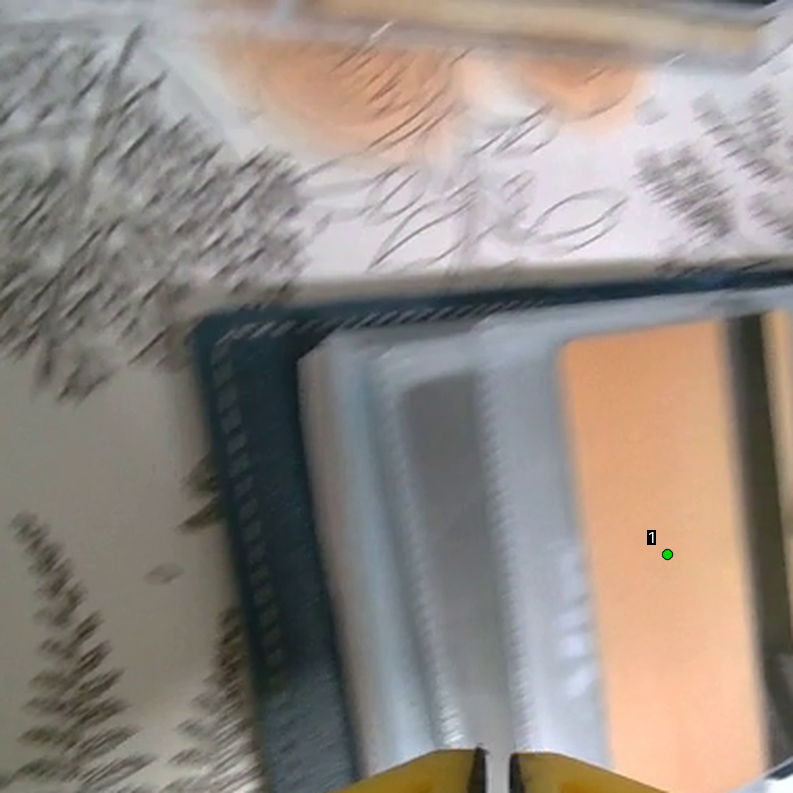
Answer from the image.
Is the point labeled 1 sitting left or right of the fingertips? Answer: Right
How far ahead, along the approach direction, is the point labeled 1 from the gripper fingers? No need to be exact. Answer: 5 centimetres
